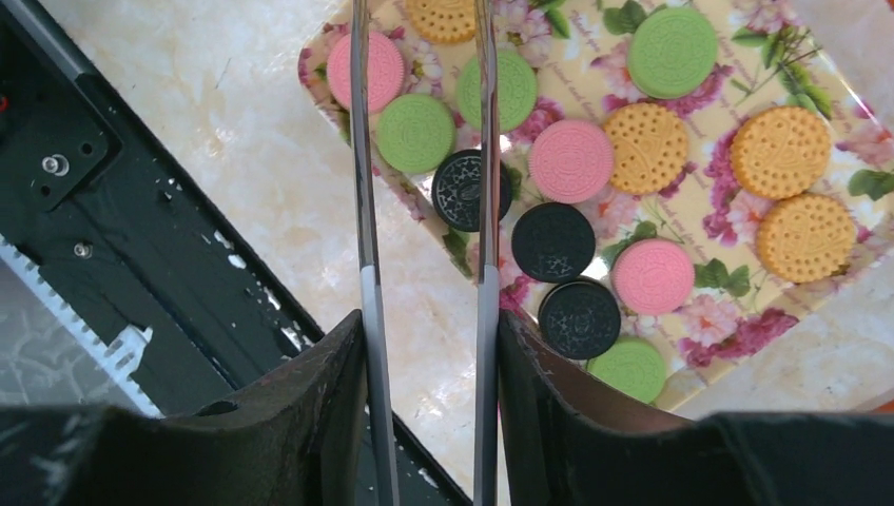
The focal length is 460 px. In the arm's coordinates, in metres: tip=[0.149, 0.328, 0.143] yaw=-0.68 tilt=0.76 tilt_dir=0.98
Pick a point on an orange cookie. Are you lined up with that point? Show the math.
Orange cookie: pixel (783, 141)
Going straight down, the gripper lands at: (454, 269)
Error right in the image ≈ 0.173 m
Error up in the image ≈ 0.073 m
Image right, in the arm's axes = (cos(yaw), sin(yaw)) = (cos(-0.68), sin(-0.68)) = (0.778, -0.629)
Image up, in the arm's axes = (-sin(yaw), cos(yaw)) = (0.629, 0.778)
Move = error right × image right + error up × image up = 0.173 × (0.778, -0.629) + 0.073 × (0.629, 0.778) = (0.181, -0.052) m
New position = tip + move = (0.149, 0.328) + (0.181, -0.052) = (0.330, 0.276) m
Distance to move = √(0.181² + (-0.052)²) = 0.188 m
Lined up (within 0.02 m)? 0.188 ≥ 0.02, so no
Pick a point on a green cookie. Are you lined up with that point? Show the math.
Green cookie: pixel (517, 79)
Going straight down, the gripper lands at: (454, 269)
Error right in the image ≈ 0.032 m
Error up in the image ≈ 0.105 m
Image right, in the arm's axes = (cos(yaw), sin(yaw)) = (cos(-0.68), sin(-0.68)) = (0.778, -0.629)
Image up, in the arm's axes = (-sin(yaw), cos(yaw)) = (0.629, 0.778)
Move = error right × image right + error up × image up = 0.032 × (0.778, -0.629) + 0.105 × (0.629, 0.778) = (0.091, 0.062) m
New position = tip + move = (0.149, 0.328) + (0.091, 0.062) = (0.240, 0.390) m
Distance to move = √(0.091² + 0.062²) = 0.110 m
Lined up (within 0.02 m)? 0.110 ≥ 0.02, so no
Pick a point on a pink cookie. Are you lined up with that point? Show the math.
Pink cookie: pixel (572, 155)
Going straight down, the gripper lands at: (454, 269)
Error right in the image ≈ 0.063 m
Error up in the image ≈ 0.064 m
Image right, in the arm's axes = (cos(yaw), sin(yaw)) = (cos(-0.68), sin(-0.68)) = (0.778, -0.629)
Image up, in the arm's axes = (-sin(yaw), cos(yaw)) = (0.629, 0.778)
Move = error right × image right + error up × image up = 0.063 × (0.778, -0.629) + 0.064 × (0.629, 0.778) = (0.089, 0.010) m
New position = tip + move = (0.149, 0.328) + (0.089, 0.010) = (0.238, 0.338) m
Distance to move = √(0.089² + 0.010²) = 0.090 m
Lined up (within 0.02 m)? 0.090 ≥ 0.02, so no
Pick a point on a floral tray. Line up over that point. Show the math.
Floral tray: pixel (569, 34)
Going straight down, the gripper lands at: (454, 269)
Error right in the image ≈ 0.061 m
Error up in the image ≈ 0.130 m
Image right, in the arm's axes = (cos(yaw), sin(yaw)) = (cos(-0.68), sin(-0.68)) = (0.778, -0.629)
Image up, in the arm's axes = (-sin(yaw), cos(yaw)) = (0.629, 0.778)
Move = error right × image right + error up × image up = 0.061 × (0.778, -0.629) + 0.130 × (0.629, 0.778) = (0.129, 0.063) m
New position = tip + move = (0.149, 0.328) + (0.129, 0.063) = (0.278, 0.391) m
Distance to move = √(0.129² + 0.063²) = 0.144 m
Lined up already (within 0.02 m)? 0.144 ≥ 0.02, so no
